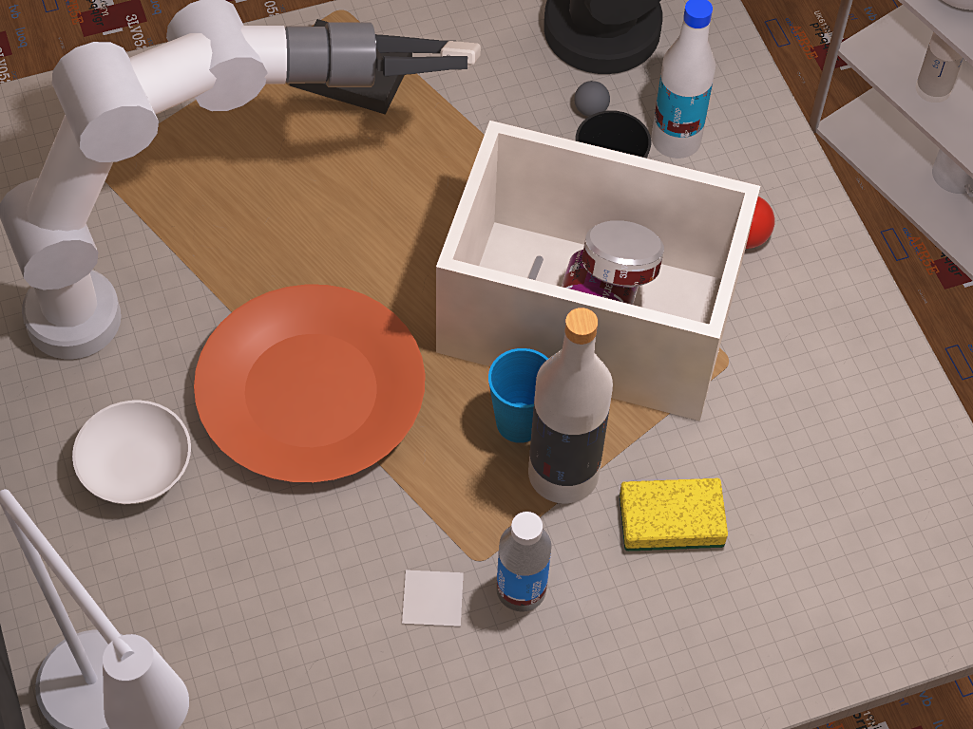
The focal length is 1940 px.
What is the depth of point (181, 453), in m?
2.06
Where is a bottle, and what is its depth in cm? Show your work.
Position in the image: (685, 85)
Edges: (660, 74), (712, 82)
Apparent span = sqrt((712 - 660)^2 + (82 - 74)^2) = 53 px
Physical span: about 5.9 cm
Distance = focal length * physical span / apparent span = 1940 * 5.9 / 53 = 216.0 cm
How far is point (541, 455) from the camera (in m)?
1.99
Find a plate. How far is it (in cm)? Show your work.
Position in the image: (309, 383)
Edges: (194, 383), (424, 383)
Apparent span = 424 - 194 = 230 px
Physical span: about 24.8 cm
Distance = focal length * physical span / apparent span = 1940 * 24.8 / 230 = 209.2 cm
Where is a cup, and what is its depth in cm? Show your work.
Position in the image: (515, 389)
Edges: (503, 435), (522, 348)
Apparent span = sqrt((522 - 503)^2 + (435 - 348)^2) = 89 px
Physical span: about 9.9 cm
Distance = focal length * physical span / apparent span = 1940 * 9.9 / 89 = 215.8 cm
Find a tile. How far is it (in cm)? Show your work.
Position in the image: (432, 598)
Edges: (404, 596), (461, 599)
Apparent span = sqrt((461 - 404)^2 + (599 - 596)^2) = 57 px
Physical span: about 5.9 cm
Distance = focal length * physical span / apparent span = 1940 * 5.9 / 57 = 200.8 cm
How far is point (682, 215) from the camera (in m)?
2.13
